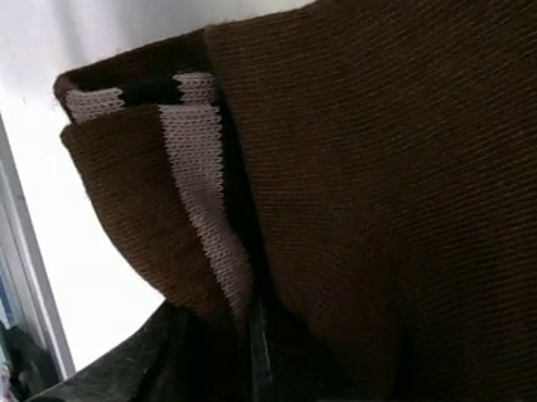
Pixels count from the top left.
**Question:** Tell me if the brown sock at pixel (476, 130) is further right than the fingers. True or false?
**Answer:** true

